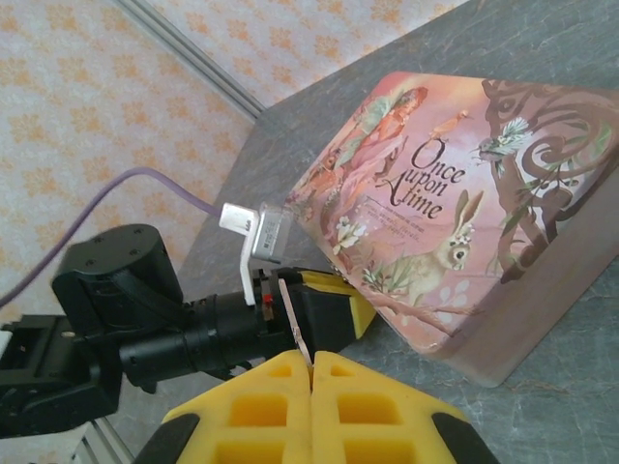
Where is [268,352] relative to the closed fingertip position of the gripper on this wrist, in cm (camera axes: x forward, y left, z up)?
(17.6, 3.3, -5.3)

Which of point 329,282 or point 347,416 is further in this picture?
point 329,282

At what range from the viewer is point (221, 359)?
0.930 feet

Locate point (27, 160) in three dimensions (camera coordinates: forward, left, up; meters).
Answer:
(0.651, 0.497, 0.118)

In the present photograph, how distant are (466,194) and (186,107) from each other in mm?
756

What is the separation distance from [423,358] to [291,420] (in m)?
0.257

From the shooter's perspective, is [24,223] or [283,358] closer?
[283,358]

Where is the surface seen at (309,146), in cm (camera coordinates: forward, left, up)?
(62.6, 0.6, 13.6)

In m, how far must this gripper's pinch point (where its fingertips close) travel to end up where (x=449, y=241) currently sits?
0.160

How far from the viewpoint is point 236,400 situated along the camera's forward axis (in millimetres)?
70

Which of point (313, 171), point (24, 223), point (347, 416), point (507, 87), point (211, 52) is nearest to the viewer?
point (347, 416)

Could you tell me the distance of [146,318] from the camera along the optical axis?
257 millimetres

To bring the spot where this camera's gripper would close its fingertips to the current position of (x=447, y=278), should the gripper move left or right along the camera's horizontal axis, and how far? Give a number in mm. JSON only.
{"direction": "right", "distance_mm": 76}

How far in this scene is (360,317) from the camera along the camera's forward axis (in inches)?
11.64

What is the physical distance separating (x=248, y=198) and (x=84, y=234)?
313mm

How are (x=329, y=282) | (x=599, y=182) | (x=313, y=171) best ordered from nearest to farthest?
1. (x=599, y=182)
2. (x=329, y=282)
3. (x=313, y=171)

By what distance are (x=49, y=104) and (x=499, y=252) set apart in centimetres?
78.4

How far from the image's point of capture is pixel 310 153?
2.002 feet

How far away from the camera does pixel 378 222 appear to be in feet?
0.924

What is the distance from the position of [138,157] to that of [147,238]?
0.586 m

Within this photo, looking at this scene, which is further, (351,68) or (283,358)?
(351,68)

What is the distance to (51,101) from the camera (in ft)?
2.225

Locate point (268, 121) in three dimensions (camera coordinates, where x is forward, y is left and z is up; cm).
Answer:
(83.3, 9.9, 23.7)

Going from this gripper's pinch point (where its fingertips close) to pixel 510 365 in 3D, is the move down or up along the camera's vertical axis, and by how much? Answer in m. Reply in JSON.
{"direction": "down", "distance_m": 0.052}

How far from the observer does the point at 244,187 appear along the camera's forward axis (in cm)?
73.7

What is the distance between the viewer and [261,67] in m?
0.821

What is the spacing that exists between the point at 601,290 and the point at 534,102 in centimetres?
12.4
